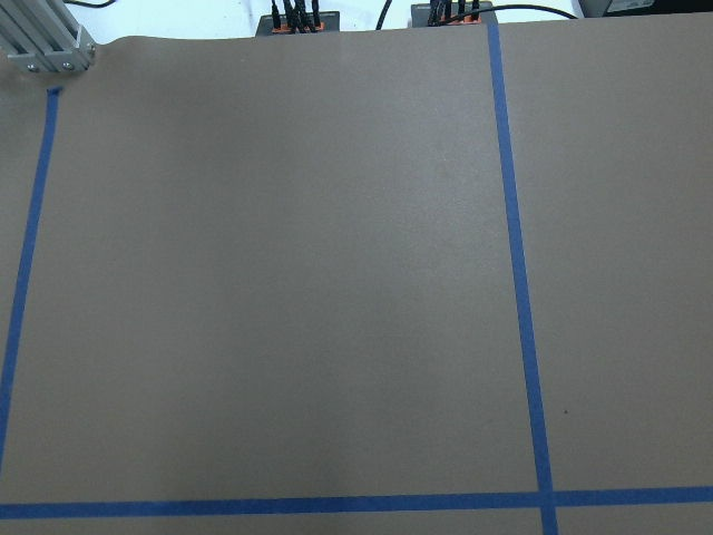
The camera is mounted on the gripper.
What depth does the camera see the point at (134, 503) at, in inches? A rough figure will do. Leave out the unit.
14
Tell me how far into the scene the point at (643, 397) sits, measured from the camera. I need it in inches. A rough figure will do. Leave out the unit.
14
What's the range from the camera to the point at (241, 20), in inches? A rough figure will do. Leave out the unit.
24
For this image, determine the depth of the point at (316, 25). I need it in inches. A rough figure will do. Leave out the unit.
22
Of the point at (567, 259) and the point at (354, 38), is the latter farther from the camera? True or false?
True.
